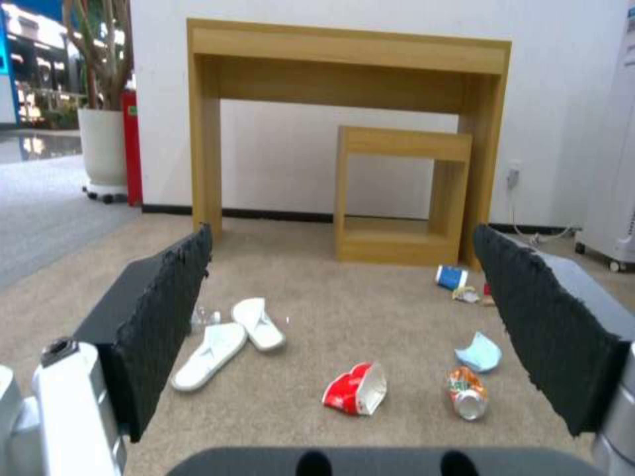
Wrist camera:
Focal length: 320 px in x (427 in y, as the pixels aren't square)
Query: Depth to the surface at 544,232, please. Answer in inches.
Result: The camera is 80.8 inches from the surface at 544,232.
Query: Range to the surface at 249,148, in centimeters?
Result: 195.1 centimeters, roughly.
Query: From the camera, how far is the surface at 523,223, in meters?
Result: It's about 2.047 meters away.
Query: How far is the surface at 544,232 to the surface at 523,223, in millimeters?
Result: My estimate is 150 millimeters.
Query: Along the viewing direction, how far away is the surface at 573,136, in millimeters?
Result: Roughly 1950 millimeters from the viewpoint.
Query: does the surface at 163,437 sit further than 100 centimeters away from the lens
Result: nope
